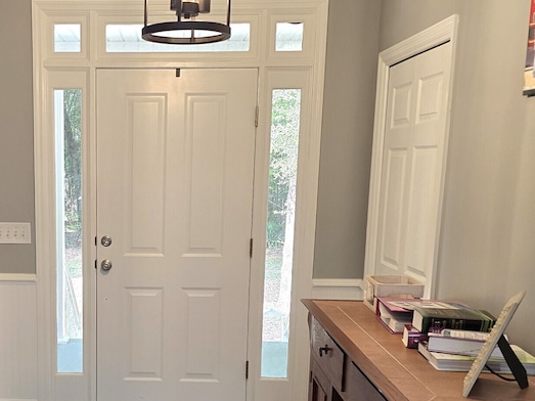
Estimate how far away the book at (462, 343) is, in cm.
158.5
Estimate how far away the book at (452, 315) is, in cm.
169.2
